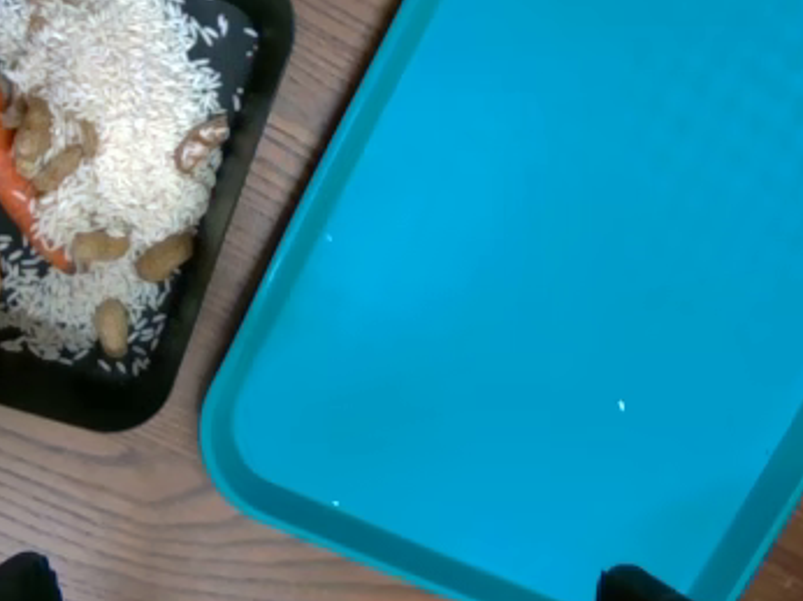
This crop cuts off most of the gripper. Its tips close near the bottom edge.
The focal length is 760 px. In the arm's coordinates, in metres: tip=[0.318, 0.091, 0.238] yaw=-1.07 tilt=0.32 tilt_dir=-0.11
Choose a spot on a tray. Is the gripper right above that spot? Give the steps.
Tray: pixel (695, 107)
Going straight down, the gripper lands at: (222, 294)
Offset right in the picture ≈ 0.218 m
Offset up in the picture ≈ 0.085 m
Picture right, in the arm's axes = (cos(yaw), sin(yaw)) = (cos(-1.07), sin(-1.07)) = (0.480, -0.877)
Picture up, in the arm's axes = (-sin(yaw), cos(yaw)) = (0.877, 0.480)
Move = offset right × picture right + offset up × picture up = 0.218 × (0.480, -0.877) + 0.085 × (0.877, 0.480) = (0.179, -0.150) m
Goal = tip + move = (0.318, 0.091) + (0.179, -0.150) = (0.497, -0.059) m
Length of the move = √(0.179² + (-0.150)²) = 0.234 m
Lined up (within 0.02 m)? 0.234 ≥ 0.02, so no
